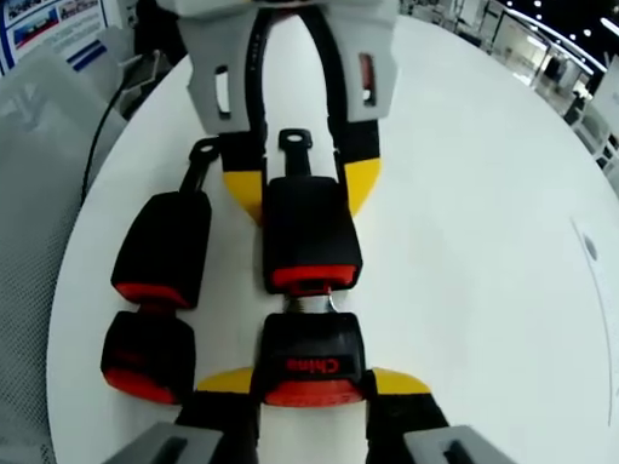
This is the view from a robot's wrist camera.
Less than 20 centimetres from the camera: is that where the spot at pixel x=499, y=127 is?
nope

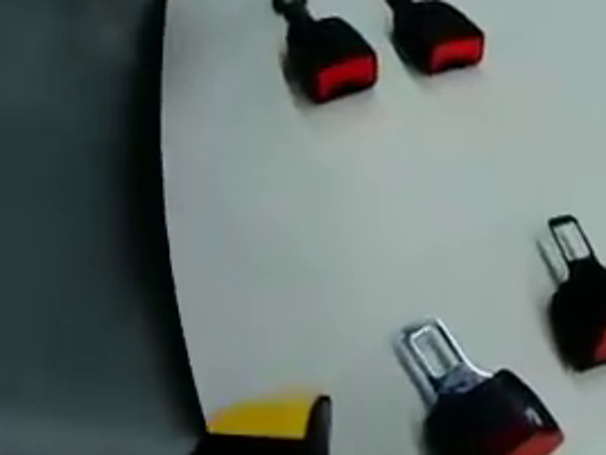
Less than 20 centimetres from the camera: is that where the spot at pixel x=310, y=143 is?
nope

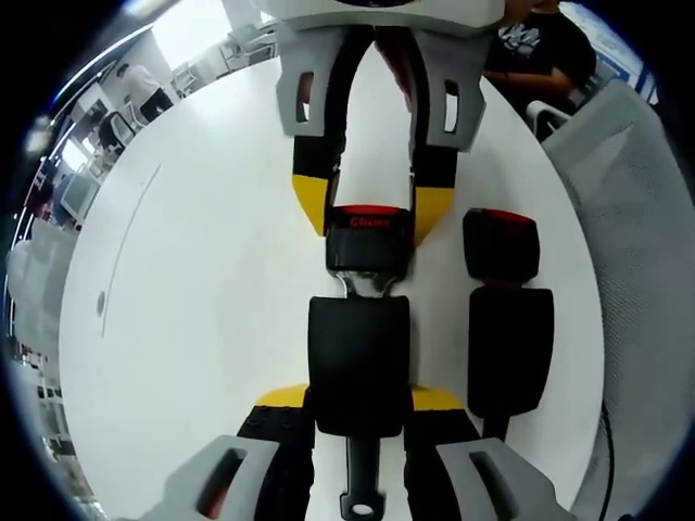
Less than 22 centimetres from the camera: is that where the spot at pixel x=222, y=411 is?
yep

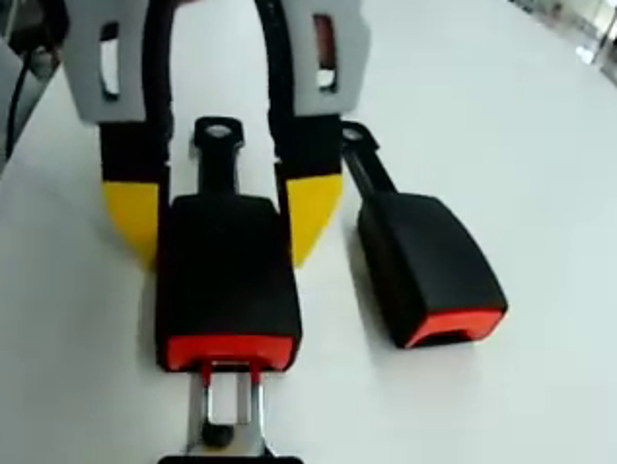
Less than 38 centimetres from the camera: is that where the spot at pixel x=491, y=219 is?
yep

